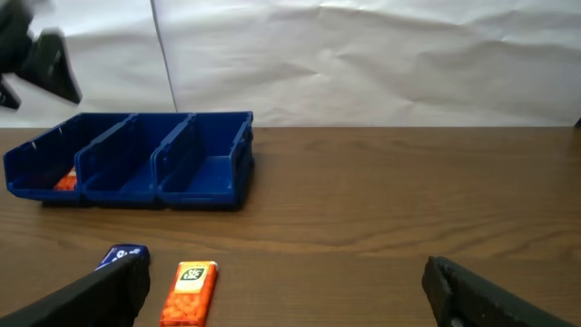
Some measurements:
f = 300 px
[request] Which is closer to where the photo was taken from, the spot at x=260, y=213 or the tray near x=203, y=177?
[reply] The spot at x=260, y=213.
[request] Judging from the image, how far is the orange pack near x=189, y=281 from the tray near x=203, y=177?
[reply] About 20.2 cm.
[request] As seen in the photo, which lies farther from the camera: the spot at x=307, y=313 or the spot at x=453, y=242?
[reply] The spot at x=453, y=242.
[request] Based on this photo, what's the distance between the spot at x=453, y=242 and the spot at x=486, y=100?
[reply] About 36.0 cm.
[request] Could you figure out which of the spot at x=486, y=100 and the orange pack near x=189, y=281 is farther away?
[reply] The spot at x=486, y=100.
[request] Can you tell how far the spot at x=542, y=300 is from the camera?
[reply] About 26.8 cm.
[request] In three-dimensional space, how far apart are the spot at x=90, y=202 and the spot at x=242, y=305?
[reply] About 25.9 cm.
